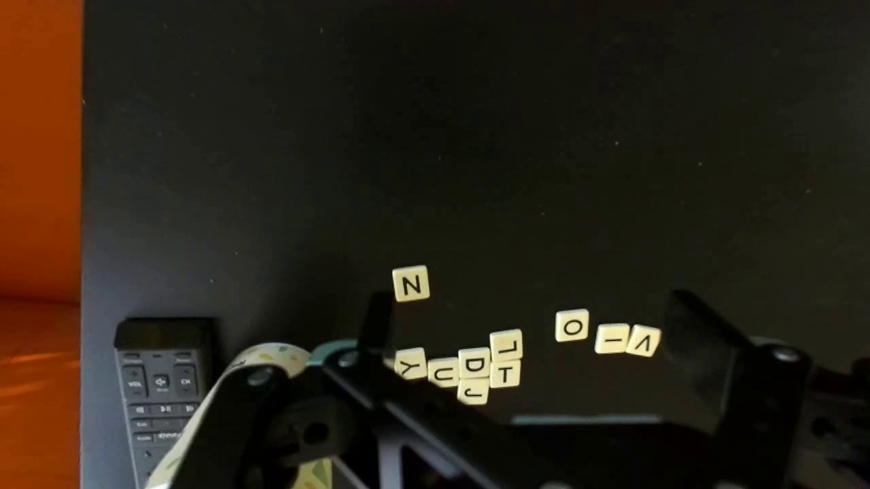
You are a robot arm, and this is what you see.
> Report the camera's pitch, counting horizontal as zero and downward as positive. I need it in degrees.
68
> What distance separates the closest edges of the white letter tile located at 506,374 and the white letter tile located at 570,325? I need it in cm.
2.6
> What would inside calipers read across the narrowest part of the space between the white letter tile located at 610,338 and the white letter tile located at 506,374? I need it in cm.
4.8
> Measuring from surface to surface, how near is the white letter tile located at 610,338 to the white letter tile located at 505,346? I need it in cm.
4.7
